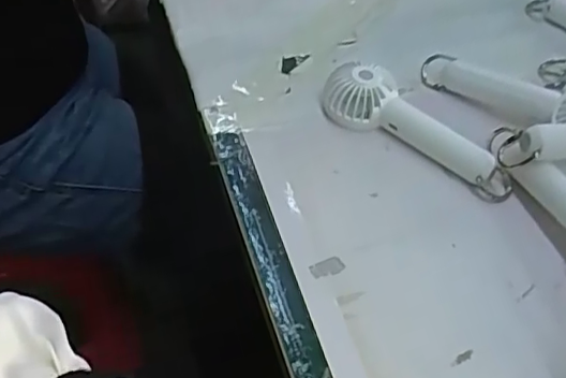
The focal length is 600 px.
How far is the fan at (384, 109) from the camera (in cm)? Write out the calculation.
Opposite edges: (323, 88), (510, 181)
True size ≈ 16.3 cm
Apparent size = √((510 − 323)² + (181 − 88)²) = 209 px
Distance from the camera = focal length × true size ÷ apparent size = 600 × 16.3 ÷ 209 = 46.8 cm
